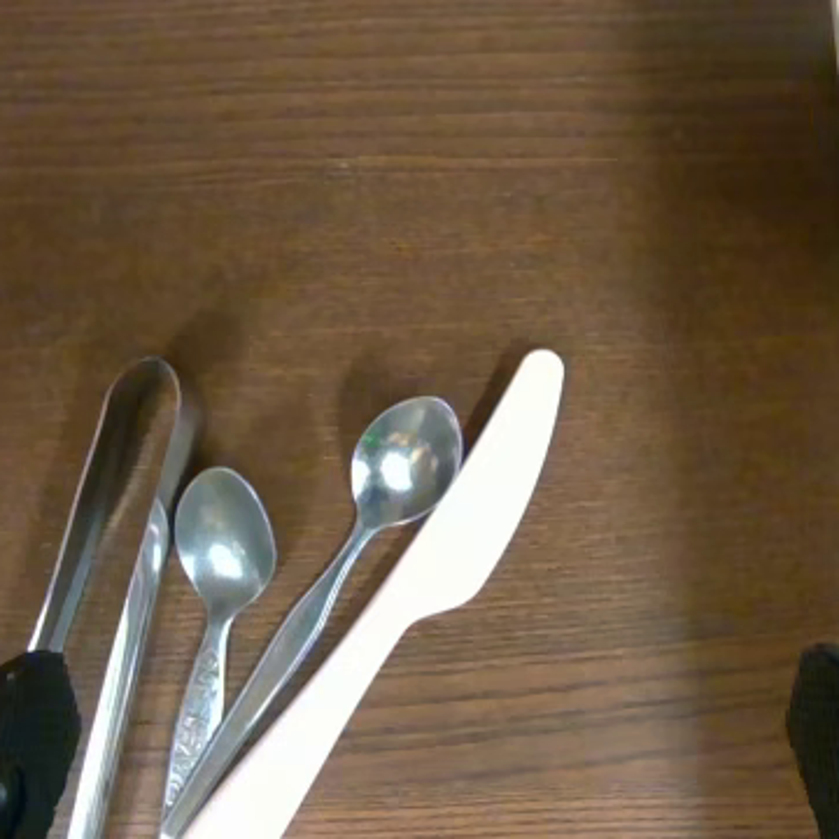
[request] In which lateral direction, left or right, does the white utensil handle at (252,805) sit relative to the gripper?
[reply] Left, as far as I can tell.
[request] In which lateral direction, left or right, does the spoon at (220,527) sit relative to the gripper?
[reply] Left, as far as I can tell.
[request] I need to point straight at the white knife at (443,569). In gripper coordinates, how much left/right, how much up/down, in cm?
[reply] It's 0.3 centimeters right and 5.6 centimeters down.
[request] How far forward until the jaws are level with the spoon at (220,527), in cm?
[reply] Around 9.2 centimeters forward.
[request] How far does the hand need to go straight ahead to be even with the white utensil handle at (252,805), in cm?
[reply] 6.6 centimeters in the pointing direction.
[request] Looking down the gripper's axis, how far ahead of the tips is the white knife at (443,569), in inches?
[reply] Roughly 3.9 inches.
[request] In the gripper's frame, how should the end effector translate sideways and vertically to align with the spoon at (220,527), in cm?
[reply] You'd move 5.5 centimeters left and 3.8 centimeters down.
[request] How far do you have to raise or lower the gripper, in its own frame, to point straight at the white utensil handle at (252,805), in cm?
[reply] Go 11.0 centimeters down.
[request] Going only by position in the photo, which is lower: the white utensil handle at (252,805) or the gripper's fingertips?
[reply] In the photo, the white utensil handle at (252,805) appears lower than the gripper's fingertips.
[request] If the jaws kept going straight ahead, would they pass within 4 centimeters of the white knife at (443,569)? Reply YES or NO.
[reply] NO
